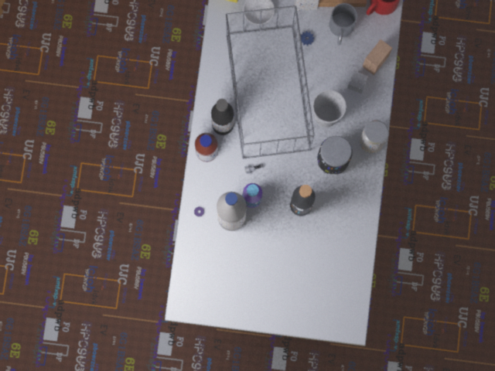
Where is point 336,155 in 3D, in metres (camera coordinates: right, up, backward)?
(0.234, 0.078, -3.292)

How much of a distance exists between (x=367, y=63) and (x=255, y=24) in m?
0.327

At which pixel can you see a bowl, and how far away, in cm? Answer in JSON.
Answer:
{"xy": [256, 15], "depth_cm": 347.3}

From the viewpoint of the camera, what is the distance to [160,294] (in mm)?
4206

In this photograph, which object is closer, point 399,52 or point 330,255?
point 330,255

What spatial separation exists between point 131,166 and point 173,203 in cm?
19.4

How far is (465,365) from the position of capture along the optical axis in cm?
417.2

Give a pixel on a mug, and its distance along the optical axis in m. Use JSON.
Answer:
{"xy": [343, 21], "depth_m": 3.473}

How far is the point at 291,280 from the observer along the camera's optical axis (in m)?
3.348

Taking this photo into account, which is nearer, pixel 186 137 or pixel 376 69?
pixel 376 69

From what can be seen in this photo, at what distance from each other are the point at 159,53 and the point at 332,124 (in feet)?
3.819

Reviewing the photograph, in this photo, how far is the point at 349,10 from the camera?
135.31 inches

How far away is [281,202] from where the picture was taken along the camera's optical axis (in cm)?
338.5

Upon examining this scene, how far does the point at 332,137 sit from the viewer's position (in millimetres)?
3301

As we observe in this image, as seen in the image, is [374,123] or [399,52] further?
[399,52]

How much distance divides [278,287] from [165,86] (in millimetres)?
1218

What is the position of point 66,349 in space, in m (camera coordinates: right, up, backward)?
(-0.602, -0.545, -4.171)

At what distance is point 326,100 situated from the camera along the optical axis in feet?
11.115

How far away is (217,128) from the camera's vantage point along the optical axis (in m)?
3.349
